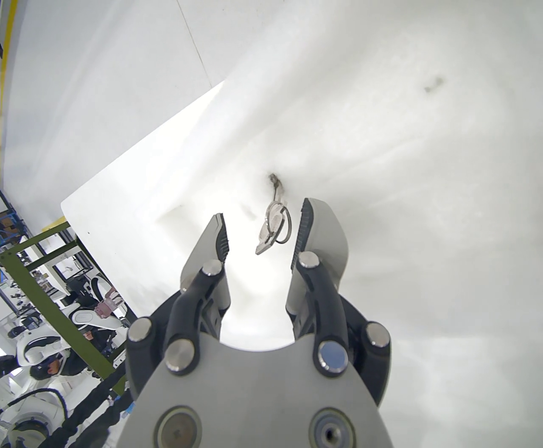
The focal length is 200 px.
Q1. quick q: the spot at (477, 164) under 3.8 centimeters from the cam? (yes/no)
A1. no

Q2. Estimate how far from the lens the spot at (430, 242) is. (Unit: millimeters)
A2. Close to 110 millimeters.

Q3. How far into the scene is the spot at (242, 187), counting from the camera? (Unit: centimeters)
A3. Estimated at 15 centimeters.

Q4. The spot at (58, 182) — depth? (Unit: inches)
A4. Maybe 81 inches.

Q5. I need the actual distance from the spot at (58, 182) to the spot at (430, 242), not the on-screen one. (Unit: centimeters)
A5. About 303 centimeters, straight-line.

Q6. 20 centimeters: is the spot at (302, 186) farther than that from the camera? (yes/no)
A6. no

